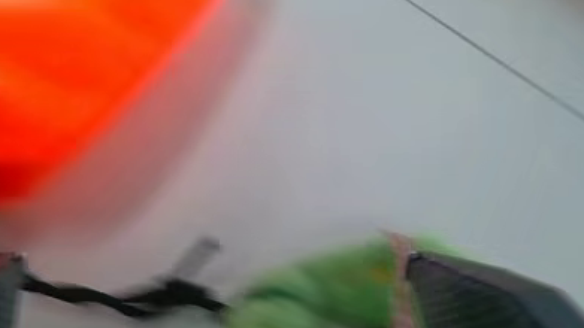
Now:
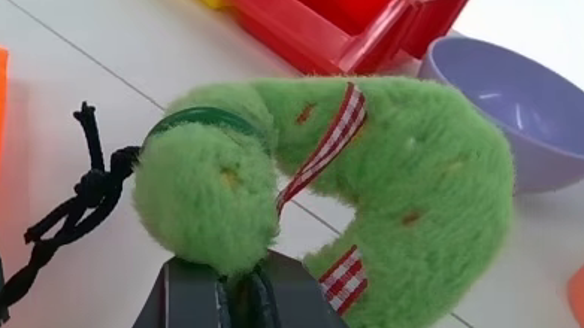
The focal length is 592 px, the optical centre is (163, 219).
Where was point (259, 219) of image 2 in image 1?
moved
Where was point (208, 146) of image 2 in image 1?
moved
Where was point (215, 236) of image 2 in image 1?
moved
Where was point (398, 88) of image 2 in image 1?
moved
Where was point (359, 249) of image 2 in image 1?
moved
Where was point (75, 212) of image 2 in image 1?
moved
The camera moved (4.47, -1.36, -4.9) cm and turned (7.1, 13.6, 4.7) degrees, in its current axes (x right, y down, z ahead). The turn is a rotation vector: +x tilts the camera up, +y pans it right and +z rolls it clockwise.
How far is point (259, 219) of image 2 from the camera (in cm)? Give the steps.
Match in image 1: it moved, so can't triangulate
Depth by eye ≈ 9.0 cm
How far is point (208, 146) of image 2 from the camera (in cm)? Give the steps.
Match in image 1: it moved, so can't triangulate
Depth by eye ≈ 9.3 cm
